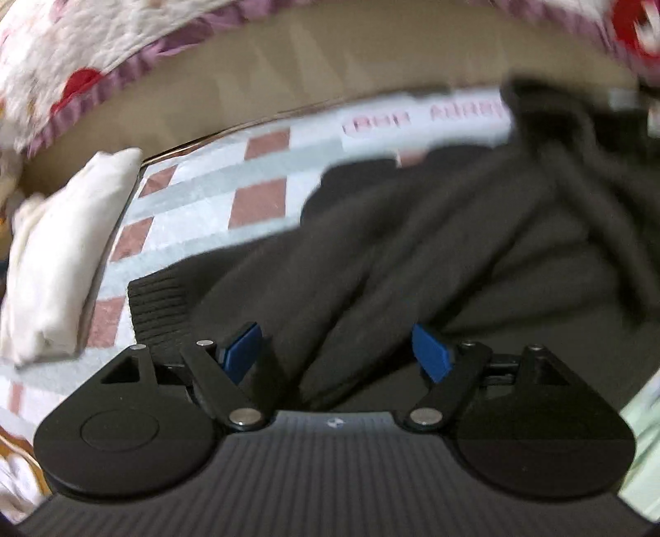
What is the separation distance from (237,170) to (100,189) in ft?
0.824

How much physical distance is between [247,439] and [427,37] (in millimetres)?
516

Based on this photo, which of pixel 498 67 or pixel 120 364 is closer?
pixel 120 364

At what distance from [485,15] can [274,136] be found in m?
0.403

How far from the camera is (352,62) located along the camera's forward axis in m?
0.409

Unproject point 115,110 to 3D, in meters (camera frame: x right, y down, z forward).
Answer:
(-0.403, -0.261, 0.414)

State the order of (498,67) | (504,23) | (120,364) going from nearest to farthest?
(120,364) → (504,23) → (498,67)

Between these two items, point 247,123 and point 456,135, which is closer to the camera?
point 456,135

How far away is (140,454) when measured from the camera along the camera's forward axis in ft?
0.131

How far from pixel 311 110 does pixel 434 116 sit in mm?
201

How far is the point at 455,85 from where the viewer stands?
0.436 meters

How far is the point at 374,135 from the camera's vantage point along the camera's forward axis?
396 mm

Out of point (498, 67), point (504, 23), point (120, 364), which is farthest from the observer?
point (498, 67)

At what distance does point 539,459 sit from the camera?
3.7 centimetres

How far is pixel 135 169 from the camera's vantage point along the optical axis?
0.474m

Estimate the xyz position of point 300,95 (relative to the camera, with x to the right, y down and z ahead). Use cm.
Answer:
(-5.5, -25.4, 45.0)

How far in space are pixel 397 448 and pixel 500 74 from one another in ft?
1.880

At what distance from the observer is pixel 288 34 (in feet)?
1.207

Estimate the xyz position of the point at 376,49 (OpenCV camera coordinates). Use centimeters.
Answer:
(6.5, -31.0, 39.3)

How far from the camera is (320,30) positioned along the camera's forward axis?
36.7 cm

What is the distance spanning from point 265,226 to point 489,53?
454mm

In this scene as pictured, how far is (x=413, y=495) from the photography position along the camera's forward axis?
3.7cm

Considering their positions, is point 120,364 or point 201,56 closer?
point 120,364
